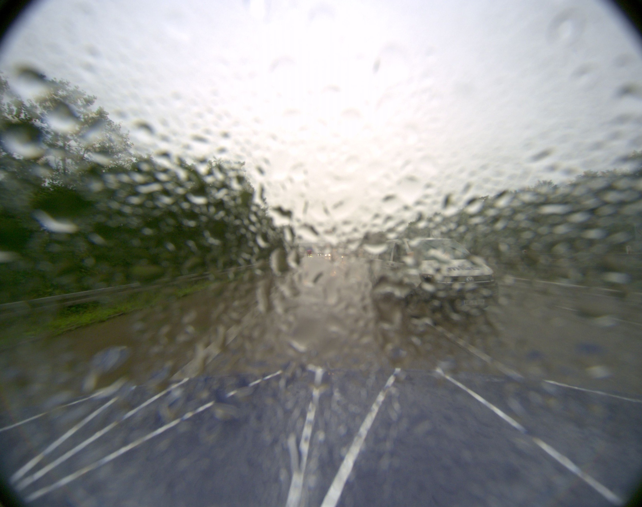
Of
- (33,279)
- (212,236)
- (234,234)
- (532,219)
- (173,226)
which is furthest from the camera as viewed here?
(532,219)

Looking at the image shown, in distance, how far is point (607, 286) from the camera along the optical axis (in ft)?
27.5

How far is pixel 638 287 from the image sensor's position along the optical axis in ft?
25.0

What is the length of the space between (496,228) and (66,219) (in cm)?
5950

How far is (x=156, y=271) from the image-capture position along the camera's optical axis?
1351 cm

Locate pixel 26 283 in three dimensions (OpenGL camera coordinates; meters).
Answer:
(-9.64, -0.91, -7.35)

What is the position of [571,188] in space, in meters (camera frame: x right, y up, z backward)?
(36.97, 9.98, -33.50)

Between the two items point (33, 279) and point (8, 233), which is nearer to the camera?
point (8, 233)

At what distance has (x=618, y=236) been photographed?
27518 millimetres

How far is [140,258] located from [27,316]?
26.9 feet

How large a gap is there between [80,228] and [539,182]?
61811mm

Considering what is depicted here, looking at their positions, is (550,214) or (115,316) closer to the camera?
(115,316)

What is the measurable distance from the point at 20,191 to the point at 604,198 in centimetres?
5354

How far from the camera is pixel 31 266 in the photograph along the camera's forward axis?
772 centimetres

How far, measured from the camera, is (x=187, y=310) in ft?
23.3

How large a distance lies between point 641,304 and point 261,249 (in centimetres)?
3737

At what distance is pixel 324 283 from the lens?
1194cm

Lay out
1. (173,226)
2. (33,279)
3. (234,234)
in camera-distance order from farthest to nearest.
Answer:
(234,234) → (173,226) → (33,279)

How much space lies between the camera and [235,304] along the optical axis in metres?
7.81

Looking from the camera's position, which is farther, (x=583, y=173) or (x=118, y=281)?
(x=583, y=173)

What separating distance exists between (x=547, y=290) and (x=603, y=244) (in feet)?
113

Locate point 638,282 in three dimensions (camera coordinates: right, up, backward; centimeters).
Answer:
(1164, -98, -830)

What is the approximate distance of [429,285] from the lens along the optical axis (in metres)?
6.17
